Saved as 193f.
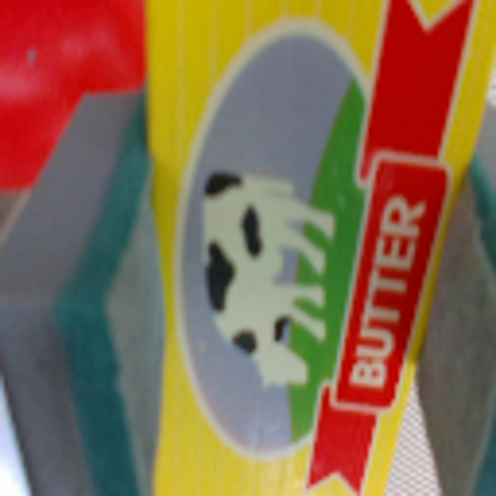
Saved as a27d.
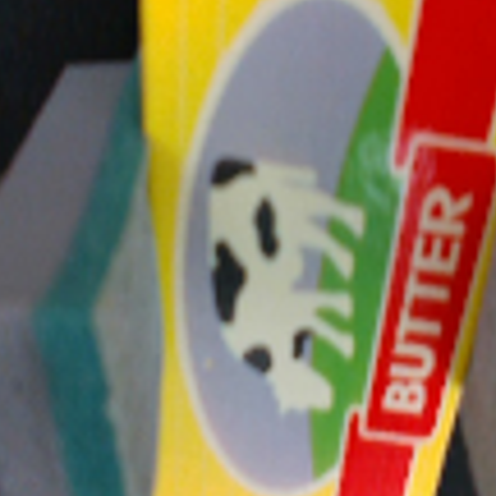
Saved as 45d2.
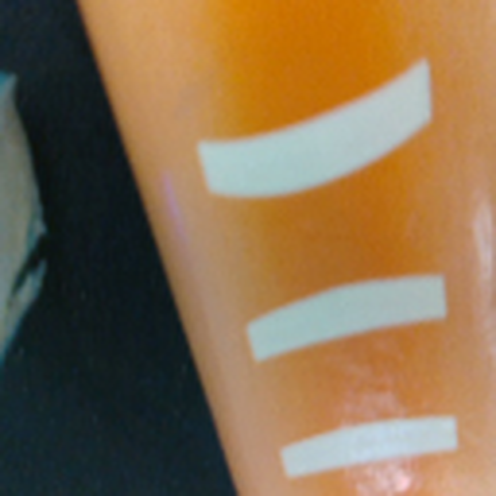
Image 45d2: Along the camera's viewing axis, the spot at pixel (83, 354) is 9.5 centimeters out.
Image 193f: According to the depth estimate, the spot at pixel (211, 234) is 7.0 centimeters from the camera.
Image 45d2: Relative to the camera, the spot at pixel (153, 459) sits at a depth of 10.8 centimeters.
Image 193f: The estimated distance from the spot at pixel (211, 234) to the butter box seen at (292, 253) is 1.2 centimeters.
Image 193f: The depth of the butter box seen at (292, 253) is 7.1 centimeters.
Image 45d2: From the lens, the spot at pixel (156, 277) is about 8.9 centimeters away.
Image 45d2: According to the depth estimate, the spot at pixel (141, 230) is 8.5 centimeters from the camera.
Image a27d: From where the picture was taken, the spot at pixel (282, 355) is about 7.6 centimeters away.
